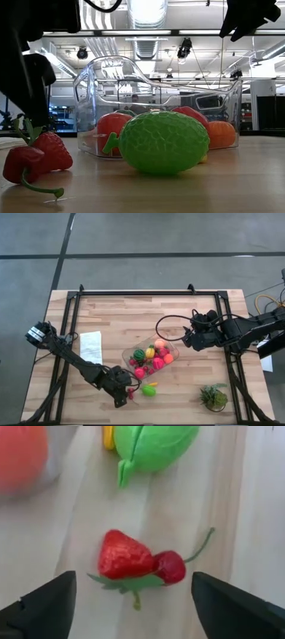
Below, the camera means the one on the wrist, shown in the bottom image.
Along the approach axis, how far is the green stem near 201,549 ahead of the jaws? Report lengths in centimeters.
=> About 6.2 cm along the axis.
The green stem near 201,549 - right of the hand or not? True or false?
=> True
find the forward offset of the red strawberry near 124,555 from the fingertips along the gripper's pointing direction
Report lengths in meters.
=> 0.026 m in the pointing direction.
